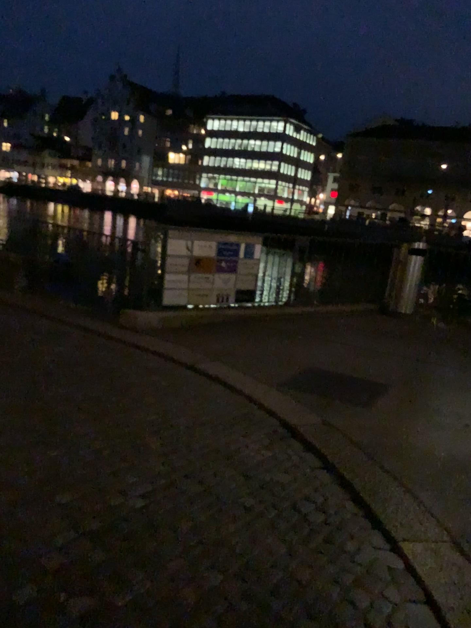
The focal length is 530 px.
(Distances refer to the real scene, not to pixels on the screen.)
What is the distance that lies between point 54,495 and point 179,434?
105cm

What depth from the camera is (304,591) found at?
2023 millimetres

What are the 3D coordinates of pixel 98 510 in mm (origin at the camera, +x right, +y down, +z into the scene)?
(-621, 924, 2393)

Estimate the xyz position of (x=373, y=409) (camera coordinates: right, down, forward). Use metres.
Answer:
(1.09, 0.81, 4.16)

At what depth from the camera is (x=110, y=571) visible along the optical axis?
6.58 feet

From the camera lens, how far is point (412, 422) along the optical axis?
12.9 ft

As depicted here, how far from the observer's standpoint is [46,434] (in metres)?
3.10

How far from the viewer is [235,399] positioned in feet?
13.9

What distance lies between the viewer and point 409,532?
252 centimetres

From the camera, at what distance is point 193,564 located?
2104mm

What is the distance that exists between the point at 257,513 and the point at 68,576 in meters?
0.95

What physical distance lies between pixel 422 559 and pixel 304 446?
1.20 m

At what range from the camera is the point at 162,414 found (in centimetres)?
369

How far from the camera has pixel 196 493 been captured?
2.67 metres

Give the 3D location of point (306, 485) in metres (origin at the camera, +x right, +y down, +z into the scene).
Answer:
(0.40, 0.99, 2.91)
